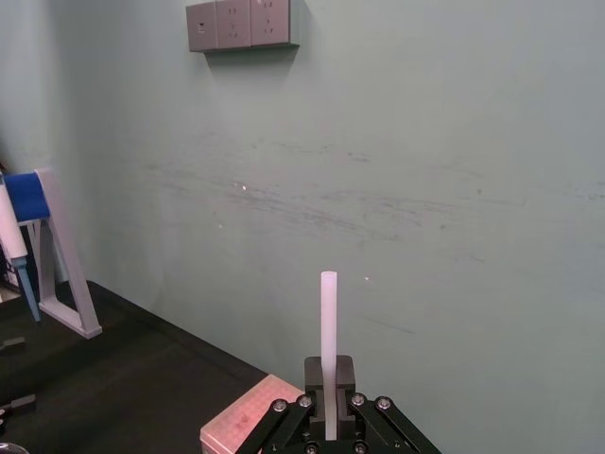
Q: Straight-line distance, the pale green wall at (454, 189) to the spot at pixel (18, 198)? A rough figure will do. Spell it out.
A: sixty-seven centimetres
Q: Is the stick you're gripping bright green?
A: No, the stick between my gripper's jaws is pale pinkish-white.
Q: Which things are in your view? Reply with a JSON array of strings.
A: ["gripper", "pale stick", "pinkish box", "dark tabletop", "wall", "wall sockets", "white and blue stand", "pipette-like tool"]
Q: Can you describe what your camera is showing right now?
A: My black gripper holds a pale upright stick in front of a scuffed wall with sockets on it, with a pinkish box and a dark tabletop below and a pipette-like tool on a stand at the left.
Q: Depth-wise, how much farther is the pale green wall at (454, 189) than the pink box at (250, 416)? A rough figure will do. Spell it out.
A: nineteen centimetres
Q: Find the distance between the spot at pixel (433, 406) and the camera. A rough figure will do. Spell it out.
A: seventy-three centimetres
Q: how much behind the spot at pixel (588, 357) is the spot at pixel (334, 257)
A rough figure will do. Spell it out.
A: twenty-one centimetres
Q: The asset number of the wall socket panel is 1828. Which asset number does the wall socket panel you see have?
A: Asset number 1828
